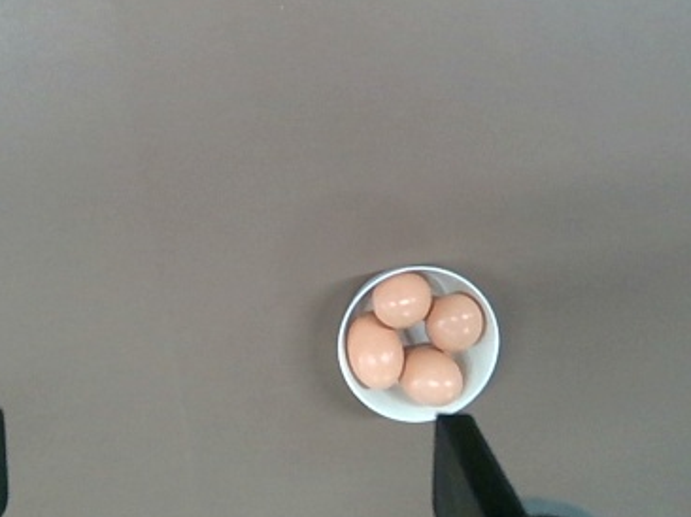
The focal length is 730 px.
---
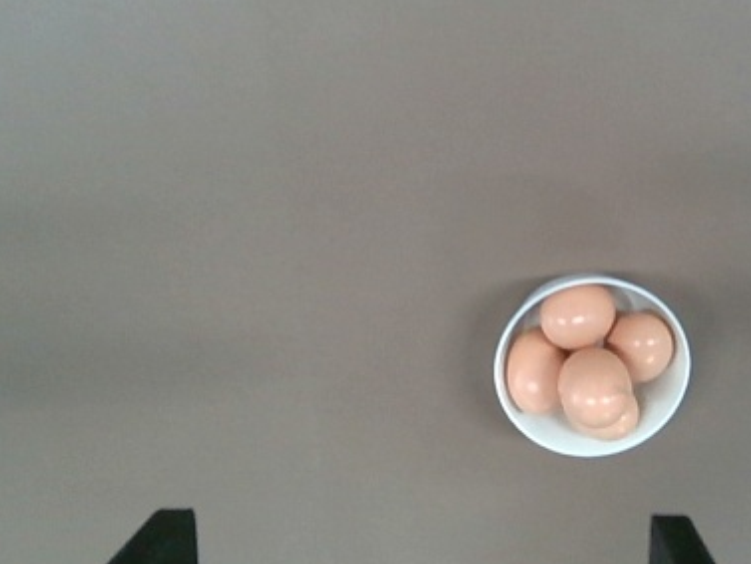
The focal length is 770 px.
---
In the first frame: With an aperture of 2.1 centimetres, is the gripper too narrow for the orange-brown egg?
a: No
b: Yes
b

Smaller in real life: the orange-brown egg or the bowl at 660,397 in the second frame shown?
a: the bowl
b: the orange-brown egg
b

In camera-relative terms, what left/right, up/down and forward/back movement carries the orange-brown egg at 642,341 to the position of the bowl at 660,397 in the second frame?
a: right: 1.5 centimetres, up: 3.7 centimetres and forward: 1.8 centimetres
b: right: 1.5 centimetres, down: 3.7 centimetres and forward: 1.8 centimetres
b

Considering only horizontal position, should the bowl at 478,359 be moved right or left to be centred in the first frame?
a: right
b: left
b

